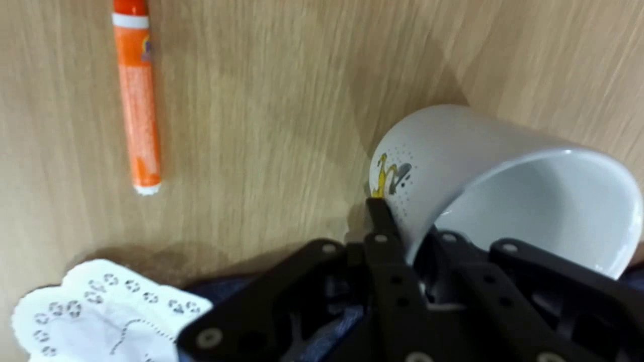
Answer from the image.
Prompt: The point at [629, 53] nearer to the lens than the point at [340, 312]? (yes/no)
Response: No

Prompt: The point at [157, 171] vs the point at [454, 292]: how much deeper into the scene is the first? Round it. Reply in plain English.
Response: By about 11 cm.

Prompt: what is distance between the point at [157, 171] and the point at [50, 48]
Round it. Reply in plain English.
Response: The distance is about 8 cm.

